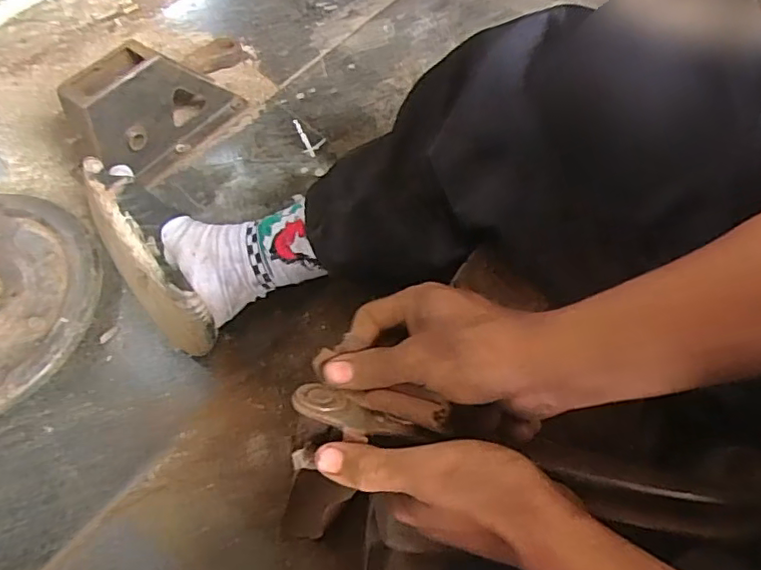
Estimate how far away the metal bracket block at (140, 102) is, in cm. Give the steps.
Opposite edges: (87, 155), (196, 70)
Physical span ≈ 18.1 cm
Apparent span = √((196 - 87)² + (155 - 70)²) = 138 px
Focal length ≈ 590 px
Depth = focal length · physical span / apparent span = 590 · 18.1 / 138 = 77.4 cm
